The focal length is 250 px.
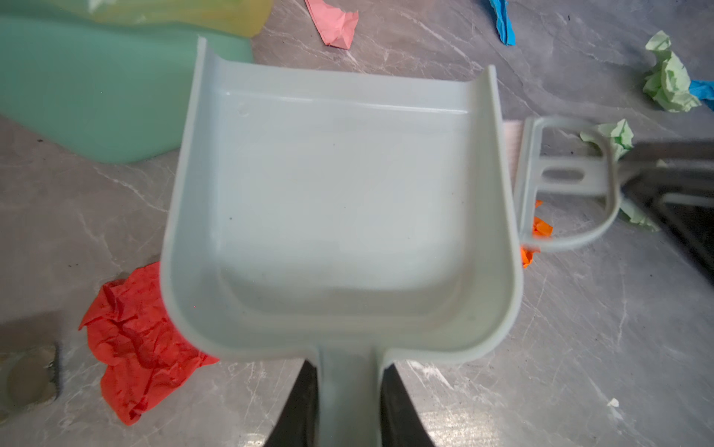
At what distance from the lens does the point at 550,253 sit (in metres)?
0.28

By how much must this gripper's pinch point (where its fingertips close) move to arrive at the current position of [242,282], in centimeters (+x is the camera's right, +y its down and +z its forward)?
(-4.2, -2.6, 0.8)

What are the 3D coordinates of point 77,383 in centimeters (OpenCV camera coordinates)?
(-21.5, 12.2, 19.8)

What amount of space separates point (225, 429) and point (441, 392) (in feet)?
0.61

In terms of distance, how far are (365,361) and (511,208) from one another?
7.3 centimetres

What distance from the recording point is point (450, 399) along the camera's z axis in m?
0.23

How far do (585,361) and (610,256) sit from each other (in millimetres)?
119

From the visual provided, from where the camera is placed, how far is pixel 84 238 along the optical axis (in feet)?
0.73

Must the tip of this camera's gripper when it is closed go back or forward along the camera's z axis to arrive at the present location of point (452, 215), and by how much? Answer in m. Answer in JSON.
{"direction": "forward", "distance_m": 0.018}

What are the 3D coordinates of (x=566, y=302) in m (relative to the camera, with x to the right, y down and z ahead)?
(0.235, 0.084, 0.268)

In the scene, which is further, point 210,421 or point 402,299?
point 210,421

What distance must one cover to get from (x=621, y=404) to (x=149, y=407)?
41.8cm

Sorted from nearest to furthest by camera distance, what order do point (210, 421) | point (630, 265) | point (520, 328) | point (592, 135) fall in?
1. point (210, 421)
2. point (520, 328)
3. point (630, 265)
4. point (592, 135)

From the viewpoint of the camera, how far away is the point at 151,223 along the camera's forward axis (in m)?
0.23

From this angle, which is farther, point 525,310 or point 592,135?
point 592,135

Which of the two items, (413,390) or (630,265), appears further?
(630,265)

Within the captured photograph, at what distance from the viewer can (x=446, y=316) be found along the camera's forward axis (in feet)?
0.34

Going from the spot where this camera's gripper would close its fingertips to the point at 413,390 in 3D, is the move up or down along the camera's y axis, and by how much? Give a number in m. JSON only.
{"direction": "down", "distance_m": 0.094}

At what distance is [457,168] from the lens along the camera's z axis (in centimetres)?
11.5

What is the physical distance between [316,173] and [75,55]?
0.15m

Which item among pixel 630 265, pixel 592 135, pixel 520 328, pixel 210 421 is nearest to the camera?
pixel 210 421

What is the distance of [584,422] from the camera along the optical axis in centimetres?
23.9

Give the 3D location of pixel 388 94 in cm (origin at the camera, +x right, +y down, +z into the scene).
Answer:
(1.9, -5.6, 12.1)

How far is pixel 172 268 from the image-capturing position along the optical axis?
0.260 ft

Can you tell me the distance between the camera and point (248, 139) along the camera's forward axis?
0.11m

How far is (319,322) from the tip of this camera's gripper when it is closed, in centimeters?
1.7

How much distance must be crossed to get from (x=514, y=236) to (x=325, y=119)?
0.296 ft
